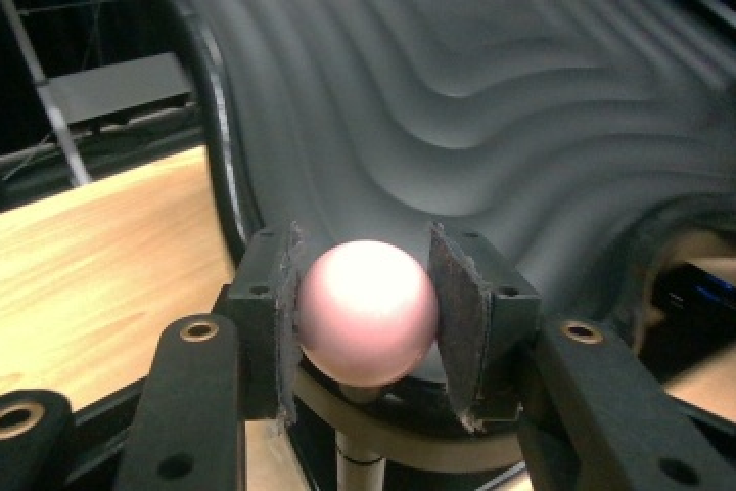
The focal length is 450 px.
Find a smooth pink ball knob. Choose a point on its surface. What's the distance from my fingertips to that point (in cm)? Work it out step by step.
Where the fingertips would meet: pixel (361, 275), depth ≈ 11.4 cm
Smooth pink ball knob: pixel (364, 311), depth ≈ 8.2 cm
Ahead = object depth - fingertip depth = 8.2 - 11.4 = -3.2 cm
Right of the fingertips ≈ -0.2 cm
Down from the fingertips ≈ 0.5 cm
Straight-line distance = √(ahead² + right² + down²) = √((-3.2)² + (-0.2)² + 0.5²) = 3.2 cm
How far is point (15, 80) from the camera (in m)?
1.412
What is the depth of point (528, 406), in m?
0.067
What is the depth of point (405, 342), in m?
0.081
